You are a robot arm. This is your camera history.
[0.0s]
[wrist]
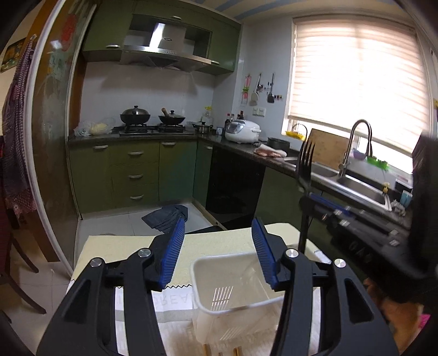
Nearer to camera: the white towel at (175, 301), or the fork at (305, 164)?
The fork
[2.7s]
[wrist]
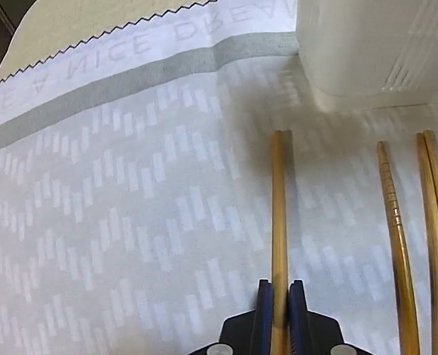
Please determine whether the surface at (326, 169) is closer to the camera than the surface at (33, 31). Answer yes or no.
Yes
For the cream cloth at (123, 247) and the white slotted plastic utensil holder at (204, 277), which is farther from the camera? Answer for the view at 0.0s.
The cream cloth
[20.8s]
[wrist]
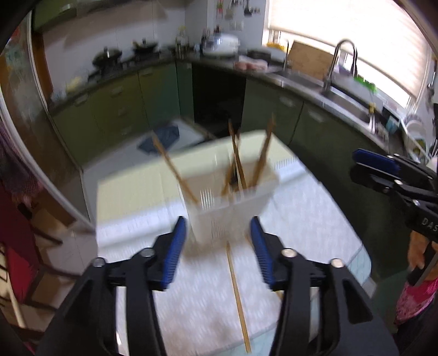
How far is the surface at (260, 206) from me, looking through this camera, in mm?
279 mm
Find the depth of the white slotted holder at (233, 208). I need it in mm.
235 mm
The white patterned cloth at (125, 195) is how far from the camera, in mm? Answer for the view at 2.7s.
153 mm
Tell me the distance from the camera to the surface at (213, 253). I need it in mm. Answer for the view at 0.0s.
363 mm
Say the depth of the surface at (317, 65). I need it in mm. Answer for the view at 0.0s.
1088 mm
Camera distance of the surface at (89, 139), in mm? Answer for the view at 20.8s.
1233 mm
